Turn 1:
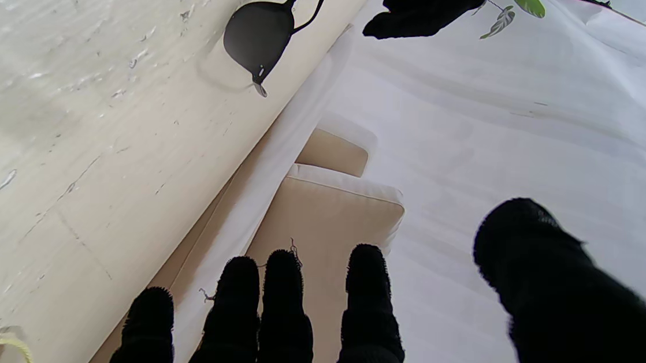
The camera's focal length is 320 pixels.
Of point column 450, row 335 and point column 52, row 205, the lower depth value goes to point column 52, row 205.
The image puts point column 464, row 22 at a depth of 79.5 centimetres.
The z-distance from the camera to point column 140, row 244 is 32.5 centimetres.
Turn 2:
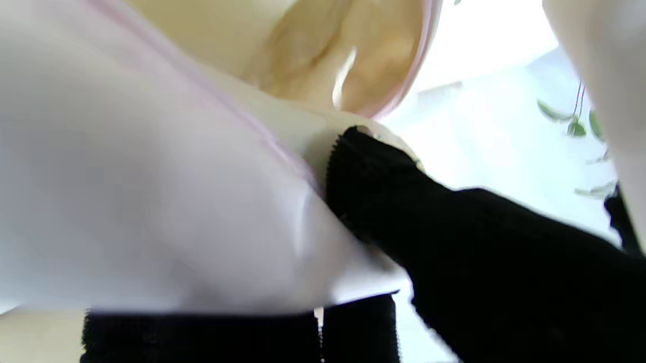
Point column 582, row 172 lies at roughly 68.0 centimetres from the camera.
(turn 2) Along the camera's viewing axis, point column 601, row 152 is 71.0 centimetres out.
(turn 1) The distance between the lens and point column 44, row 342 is 24.7 centimetres.
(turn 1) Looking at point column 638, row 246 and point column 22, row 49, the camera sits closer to point column 22, row 49.
